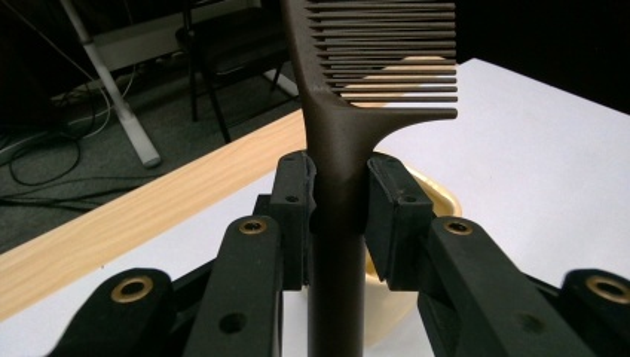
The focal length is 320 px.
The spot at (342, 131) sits 10.0 cm from the camera.
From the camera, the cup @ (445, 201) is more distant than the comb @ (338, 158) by 9.4 cm.
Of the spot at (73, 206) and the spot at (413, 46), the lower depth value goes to the spot at (413, 46).
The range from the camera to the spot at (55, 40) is 134.7 cm.
